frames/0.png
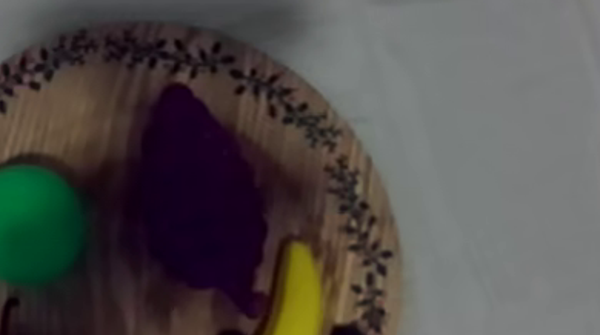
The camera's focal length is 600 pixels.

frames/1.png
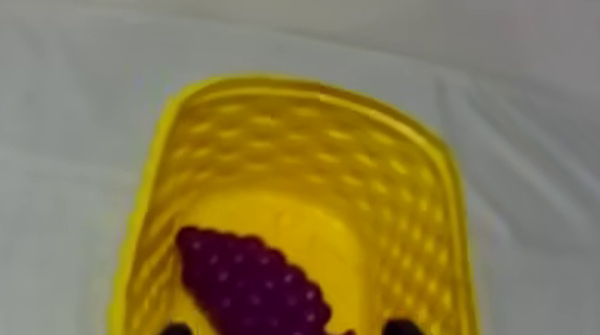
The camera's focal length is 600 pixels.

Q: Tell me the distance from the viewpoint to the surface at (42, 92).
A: 44.3 centimetres.
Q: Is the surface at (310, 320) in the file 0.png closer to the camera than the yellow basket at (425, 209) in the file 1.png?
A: Yes.
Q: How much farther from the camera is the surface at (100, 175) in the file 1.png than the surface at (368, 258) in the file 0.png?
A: 5.5 centimetres.
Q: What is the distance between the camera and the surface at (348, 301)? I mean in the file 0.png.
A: 35.1 centimetres.
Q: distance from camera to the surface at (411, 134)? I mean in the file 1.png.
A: 37.0 centimetres.
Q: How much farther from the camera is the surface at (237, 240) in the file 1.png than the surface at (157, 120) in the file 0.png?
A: 5.8 centimetres.
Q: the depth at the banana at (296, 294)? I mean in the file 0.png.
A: 32.1 centimetres.
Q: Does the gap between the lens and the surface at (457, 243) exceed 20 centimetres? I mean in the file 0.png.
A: Yes.
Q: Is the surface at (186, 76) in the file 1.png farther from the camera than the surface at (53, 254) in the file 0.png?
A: Yes.
